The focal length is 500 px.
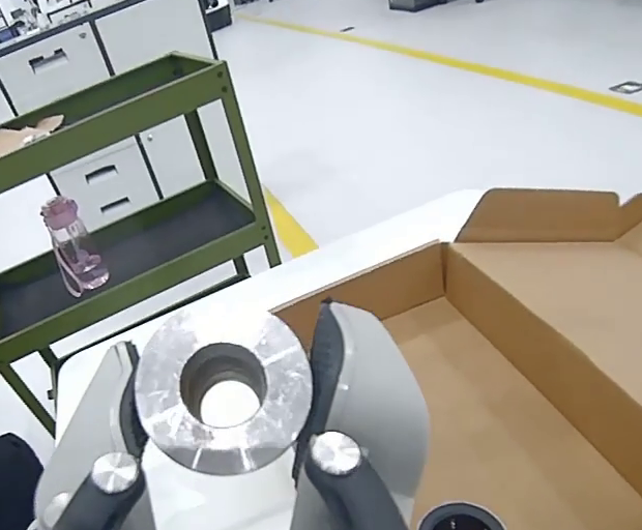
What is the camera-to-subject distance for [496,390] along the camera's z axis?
1.400ft

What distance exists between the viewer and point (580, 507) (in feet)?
1.10

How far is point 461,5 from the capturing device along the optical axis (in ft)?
13.26

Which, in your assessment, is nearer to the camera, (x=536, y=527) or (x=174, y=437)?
(x=174, y=437)

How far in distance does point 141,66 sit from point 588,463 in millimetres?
1116

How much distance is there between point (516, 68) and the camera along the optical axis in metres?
2.71

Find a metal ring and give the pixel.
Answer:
(220, 447)

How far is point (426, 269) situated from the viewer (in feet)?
1.69

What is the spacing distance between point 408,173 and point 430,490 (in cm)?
179.7

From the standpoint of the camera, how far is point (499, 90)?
253.8 cm

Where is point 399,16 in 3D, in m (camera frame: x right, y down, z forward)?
(0.575, -1.941, 4.286)

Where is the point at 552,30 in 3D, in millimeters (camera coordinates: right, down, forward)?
(1241, -1272, 3056)

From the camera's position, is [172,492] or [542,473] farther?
[172,492]

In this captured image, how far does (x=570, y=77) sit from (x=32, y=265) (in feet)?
7.79

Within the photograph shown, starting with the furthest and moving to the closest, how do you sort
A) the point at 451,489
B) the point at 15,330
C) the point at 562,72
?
the point at 562,72 > the point at 15,330 > the point at 451,489

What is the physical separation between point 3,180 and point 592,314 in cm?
87.0

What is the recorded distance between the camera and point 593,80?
2.37m

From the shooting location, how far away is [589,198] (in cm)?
53.4
